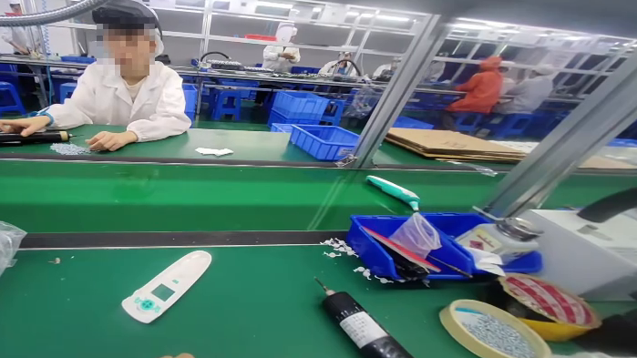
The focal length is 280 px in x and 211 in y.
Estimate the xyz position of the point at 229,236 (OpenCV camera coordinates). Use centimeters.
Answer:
(-12.8, 11.8, 41.7)

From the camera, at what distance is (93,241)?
1.020 feet

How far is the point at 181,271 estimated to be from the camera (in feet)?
1.043

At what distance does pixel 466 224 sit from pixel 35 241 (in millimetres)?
669

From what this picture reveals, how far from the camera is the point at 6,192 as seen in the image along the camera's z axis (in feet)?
1.815

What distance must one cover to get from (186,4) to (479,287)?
422.9cm

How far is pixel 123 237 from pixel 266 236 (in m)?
0.219

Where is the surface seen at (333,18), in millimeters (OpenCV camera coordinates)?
(140, -2378, 3517)

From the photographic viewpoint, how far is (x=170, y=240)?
1.188ft

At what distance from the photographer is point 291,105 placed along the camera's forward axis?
3119 millimetres

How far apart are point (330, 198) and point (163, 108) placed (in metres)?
0.658

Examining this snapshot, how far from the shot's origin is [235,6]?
110.95 inches

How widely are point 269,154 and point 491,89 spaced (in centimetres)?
454.8

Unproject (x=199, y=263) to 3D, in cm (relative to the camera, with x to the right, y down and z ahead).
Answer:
(-14.4, 14.8, 33.8)

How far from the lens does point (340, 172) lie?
34.93 inches

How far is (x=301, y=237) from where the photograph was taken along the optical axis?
18.83 inches

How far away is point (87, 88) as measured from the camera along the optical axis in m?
0.748
